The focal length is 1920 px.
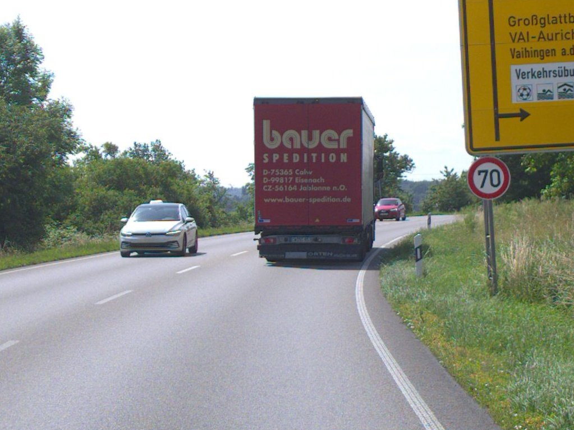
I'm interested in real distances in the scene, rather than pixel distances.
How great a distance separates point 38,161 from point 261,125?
17.1 meters

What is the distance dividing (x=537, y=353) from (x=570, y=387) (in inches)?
131

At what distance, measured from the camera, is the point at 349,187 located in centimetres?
4423

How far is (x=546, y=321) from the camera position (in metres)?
21.3

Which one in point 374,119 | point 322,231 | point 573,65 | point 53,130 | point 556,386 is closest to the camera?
point 556,386

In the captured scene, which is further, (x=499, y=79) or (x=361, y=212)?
(x=361, y=212)

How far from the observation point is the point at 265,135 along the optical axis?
144ft

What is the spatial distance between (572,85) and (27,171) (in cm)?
3473

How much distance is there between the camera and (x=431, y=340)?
2117 centimetres

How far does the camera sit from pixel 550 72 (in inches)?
1042

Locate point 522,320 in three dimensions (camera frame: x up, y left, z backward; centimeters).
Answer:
(-112, -250, -2049)

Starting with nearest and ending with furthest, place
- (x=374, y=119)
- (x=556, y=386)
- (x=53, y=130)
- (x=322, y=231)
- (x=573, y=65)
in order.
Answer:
1. (x=556, y=386)
2. (x=573, y=65)
3. (x=374, y=119)
4. (x=322, y=231)
5. (x=53, y=130)

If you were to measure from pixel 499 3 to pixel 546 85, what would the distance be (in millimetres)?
1282

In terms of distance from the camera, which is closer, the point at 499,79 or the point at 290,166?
the point at 499,79

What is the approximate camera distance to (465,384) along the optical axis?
52.9 feet

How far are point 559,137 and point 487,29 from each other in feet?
5.79

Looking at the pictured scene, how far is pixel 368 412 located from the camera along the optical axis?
14.0m

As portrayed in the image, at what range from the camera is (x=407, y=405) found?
14438 millimetres

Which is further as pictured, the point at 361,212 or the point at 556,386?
the point at 361,212

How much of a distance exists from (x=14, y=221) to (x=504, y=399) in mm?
46718

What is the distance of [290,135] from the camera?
4427 cm

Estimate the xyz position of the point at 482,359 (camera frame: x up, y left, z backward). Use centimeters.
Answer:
(-132, -180, -1778)

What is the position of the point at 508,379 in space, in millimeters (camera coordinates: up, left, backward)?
(-1351, -1827, -15938)
